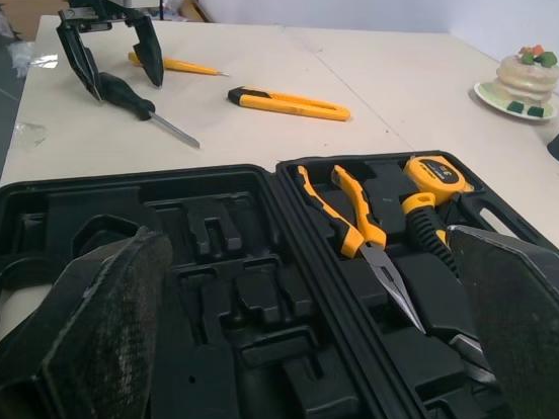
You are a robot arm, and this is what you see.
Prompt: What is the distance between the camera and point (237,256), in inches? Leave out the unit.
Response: 10.4

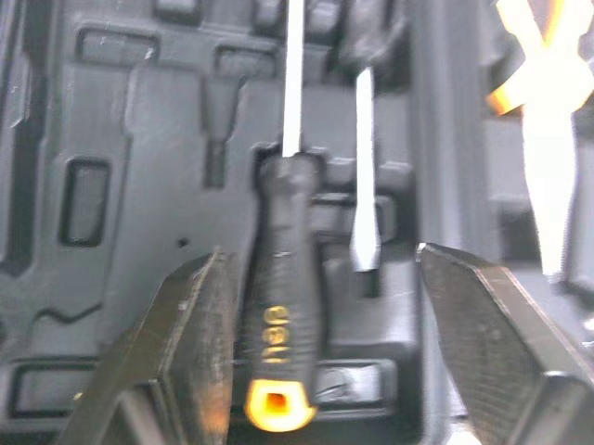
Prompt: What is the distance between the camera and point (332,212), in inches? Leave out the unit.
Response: 5.0

